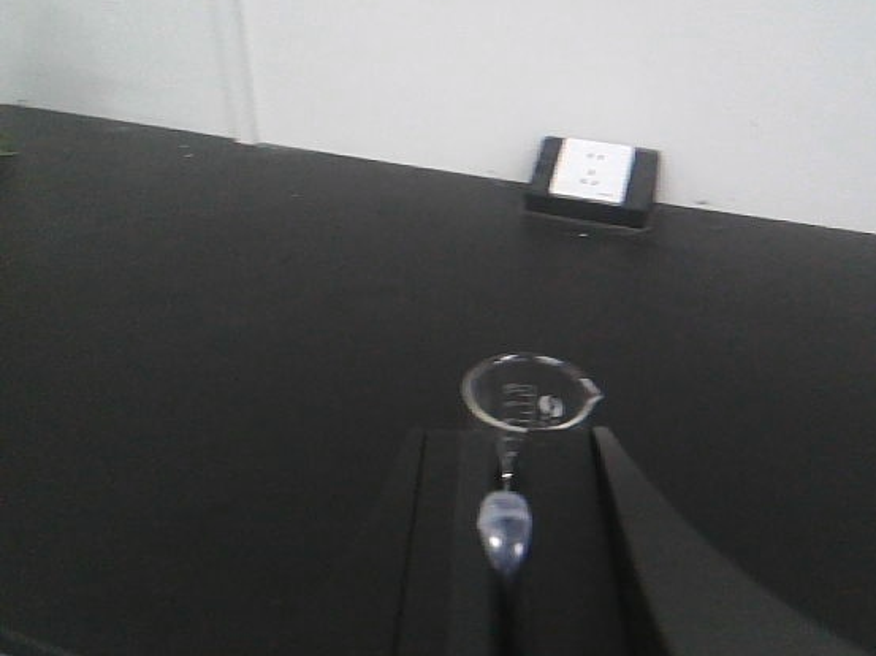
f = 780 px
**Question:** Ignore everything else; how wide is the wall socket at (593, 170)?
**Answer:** 8.6 cm, roughly.

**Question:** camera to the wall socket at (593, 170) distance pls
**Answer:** Approximately 91.7 cm.

